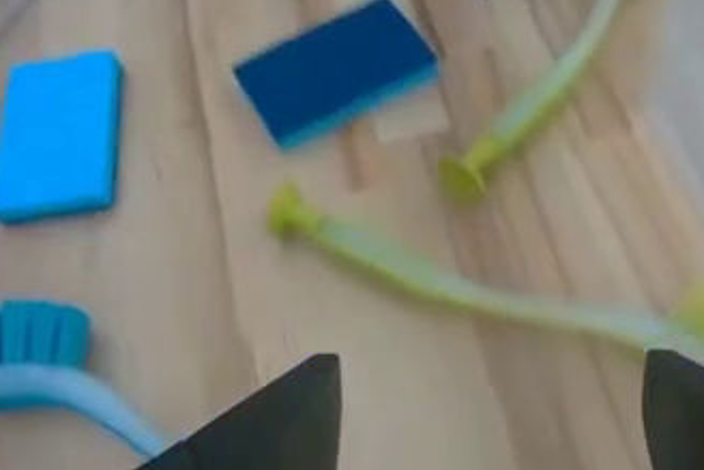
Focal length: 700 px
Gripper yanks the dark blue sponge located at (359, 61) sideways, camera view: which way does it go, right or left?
Right.
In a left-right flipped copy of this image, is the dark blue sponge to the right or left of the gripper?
Right.
